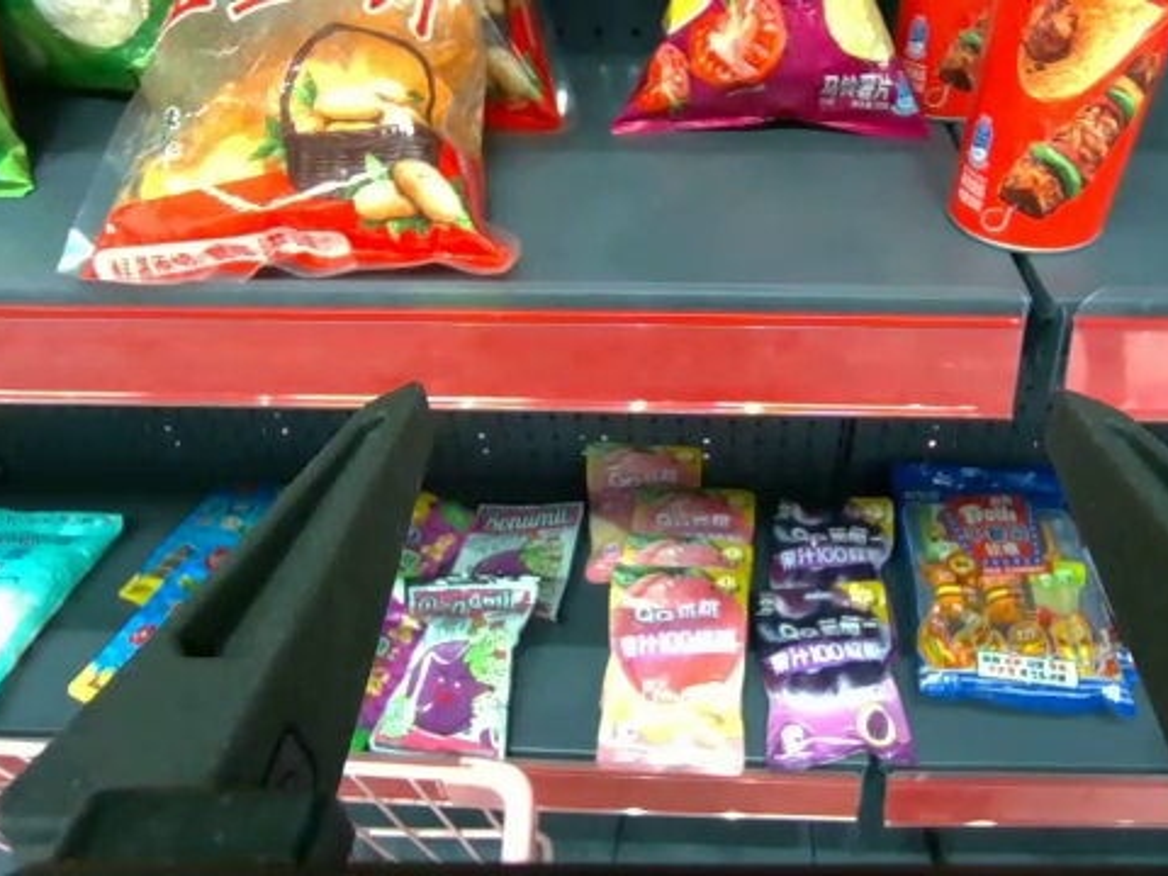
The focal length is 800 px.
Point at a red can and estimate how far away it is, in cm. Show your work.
Pixel: (1052, 135)
Edge pixels: (977, 100), (1137, 133)
Size in pixels = sqrt((1137 - 977)^2 + (133 - 100)^2) = 163 px
Real size: about 6.1 cm
Distance = focal length * real size / size in pixels = 800 * 6.1 / 163 = 29.9 cm
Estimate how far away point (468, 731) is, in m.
0.597
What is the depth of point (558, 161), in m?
0.406
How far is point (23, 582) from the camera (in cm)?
68.0
